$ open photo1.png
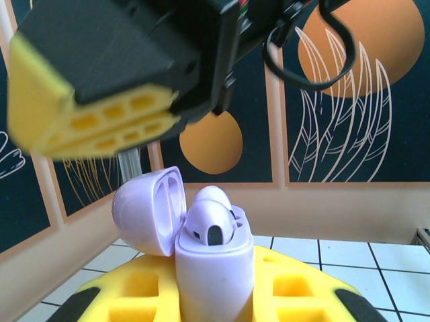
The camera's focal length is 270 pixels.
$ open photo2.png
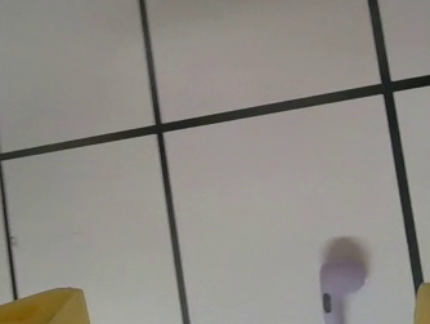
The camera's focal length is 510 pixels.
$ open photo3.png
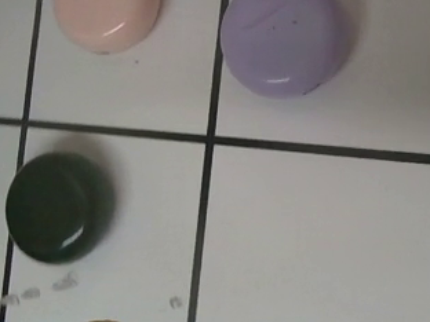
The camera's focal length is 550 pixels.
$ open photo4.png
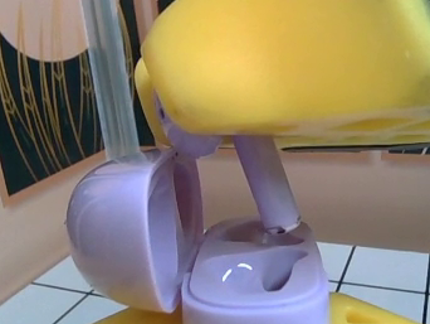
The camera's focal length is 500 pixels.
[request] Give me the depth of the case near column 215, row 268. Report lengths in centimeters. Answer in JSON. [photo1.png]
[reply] {"value_cm": 5.7}
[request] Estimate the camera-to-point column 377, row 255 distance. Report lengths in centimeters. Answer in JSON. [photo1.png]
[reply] {"value_cm": 51.9}
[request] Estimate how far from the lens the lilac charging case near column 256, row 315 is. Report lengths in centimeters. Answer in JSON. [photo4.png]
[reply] {"value_cm": 6.6}
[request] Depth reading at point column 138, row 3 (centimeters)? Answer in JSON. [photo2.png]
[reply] {"value_cm": 22.9}
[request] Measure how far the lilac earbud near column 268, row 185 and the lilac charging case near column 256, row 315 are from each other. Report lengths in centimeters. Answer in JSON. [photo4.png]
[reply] {"value_cm": 2.0}
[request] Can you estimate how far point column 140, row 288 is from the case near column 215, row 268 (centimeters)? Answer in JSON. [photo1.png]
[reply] {"value_cm": 2.4}
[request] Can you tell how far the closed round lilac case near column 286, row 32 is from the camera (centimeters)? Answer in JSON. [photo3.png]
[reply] {"value_cm": 19.7}
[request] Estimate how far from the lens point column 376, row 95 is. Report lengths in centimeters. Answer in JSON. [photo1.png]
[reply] {"value_cm": 55.9}
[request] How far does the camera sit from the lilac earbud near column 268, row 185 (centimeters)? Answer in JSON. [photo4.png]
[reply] {"value_cm": 7.7}
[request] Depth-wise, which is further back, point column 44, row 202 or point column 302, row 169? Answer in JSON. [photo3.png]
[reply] {"value": "point column 44, row 202"}
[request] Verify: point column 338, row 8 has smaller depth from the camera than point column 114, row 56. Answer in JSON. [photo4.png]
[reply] {"value": true}
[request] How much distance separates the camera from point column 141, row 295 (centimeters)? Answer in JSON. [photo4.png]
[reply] {"value_cm": 7.7}
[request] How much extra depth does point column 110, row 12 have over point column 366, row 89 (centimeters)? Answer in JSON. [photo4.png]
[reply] {"value_cm": 74.8}
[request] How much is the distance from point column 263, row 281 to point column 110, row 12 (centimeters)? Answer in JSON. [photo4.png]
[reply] {"value_cm": 79.8}
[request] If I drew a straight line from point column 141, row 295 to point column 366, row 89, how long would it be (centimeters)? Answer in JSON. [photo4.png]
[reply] {"value_cm": 4.5}
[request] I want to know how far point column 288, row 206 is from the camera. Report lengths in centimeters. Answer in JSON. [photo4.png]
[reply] {"value_cm": 7.9}
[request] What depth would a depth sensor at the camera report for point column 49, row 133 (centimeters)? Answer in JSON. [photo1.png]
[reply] {"value_cm": 9.5}
